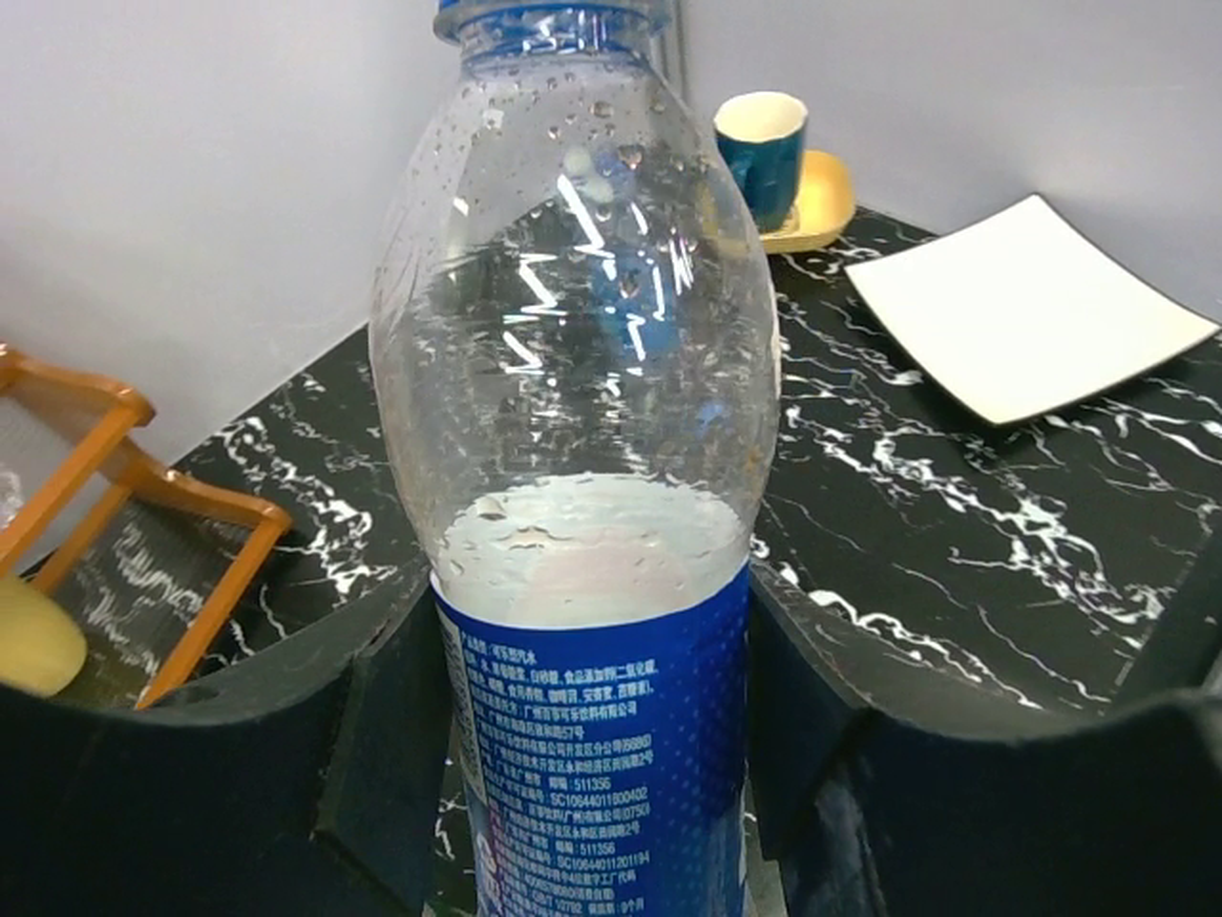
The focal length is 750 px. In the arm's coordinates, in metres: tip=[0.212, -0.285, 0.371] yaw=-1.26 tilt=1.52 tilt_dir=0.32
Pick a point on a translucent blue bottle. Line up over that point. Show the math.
Translucent blue bottle: pixel (575, 325)
Going straight down, the gripper lands at: (604, 562)
Error right in the image: about 0.007 m, after correcting for the viewing angle (in raw pixels, the point is left of the landing spot)
Error up in the image: about -0.010 m, after correcting for the viewing angle (in raw pixels, the point is above the landing spot)
Image right, in the arm's axes = (cos(yaw), sin(yaw)) = (cos(-1.26), sin(-1.26)) = (0.306, -0.952)
Image up, in the arm's axes = (-sin(yaw), cos(yaw)) = (0.952, 0.306)
Move = error right * image right + error up * image up = 0.007 * (0.306, -0.952) + (-0.010) * (0.952, 0.306) = (-0.007, -0.010) m
Target = tip + move = (0.212, -0.285) + (-0.007, -0.010) = (0.205, -0.295) m
Length of the move = sqrt((-0.007)^2 + (-0.010)^2) = 0.012 m
Lined up before the move (within 0.02 m)? 0.012 < 0.02, so yes
